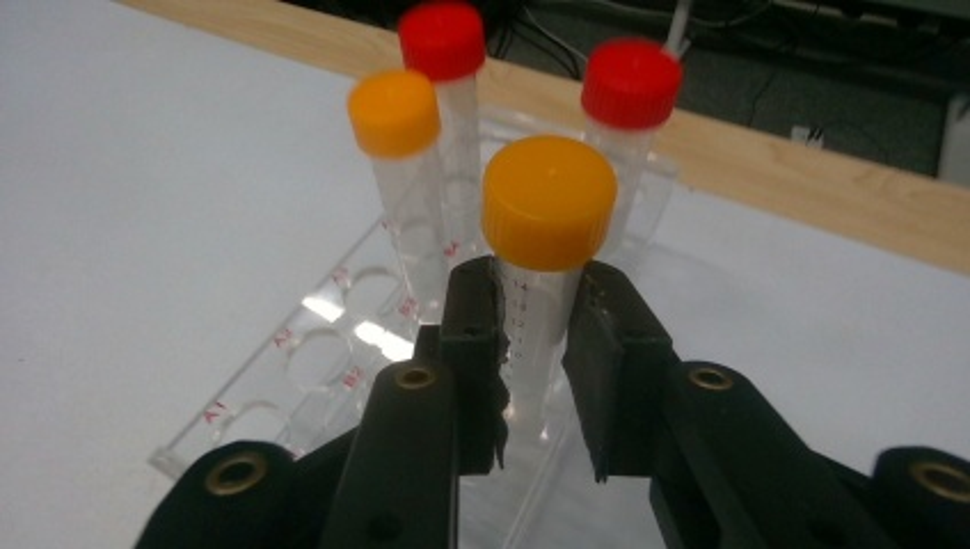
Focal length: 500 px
To get the orange-capped tube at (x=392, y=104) over to the orange cap at (x=550, y=179), would it have to go right or left in the image? right
Toward the orange cap at (x=550, y=179): does the orange-capped tube go closer to the camera or farther from the camera? closer
Does the orange cap at (x=550, y=179) measure more than 3.2cm in width? (yes/no) no
